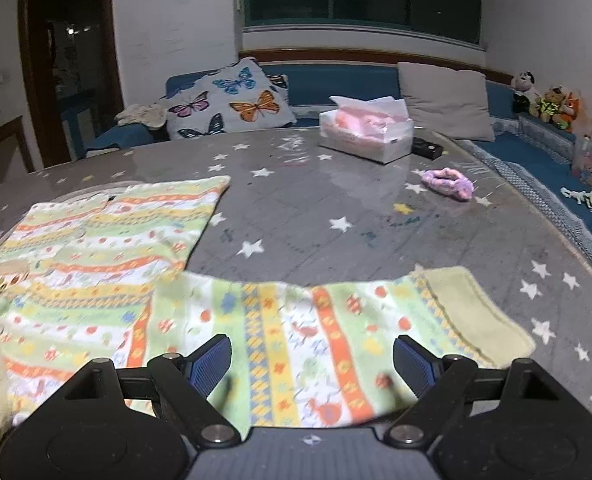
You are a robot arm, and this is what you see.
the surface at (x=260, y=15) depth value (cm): 209.0
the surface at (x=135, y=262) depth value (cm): 25.9
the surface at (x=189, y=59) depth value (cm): 169.2
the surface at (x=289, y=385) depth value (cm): 16.4
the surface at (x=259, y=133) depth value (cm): 56.6
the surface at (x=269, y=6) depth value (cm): 205.2
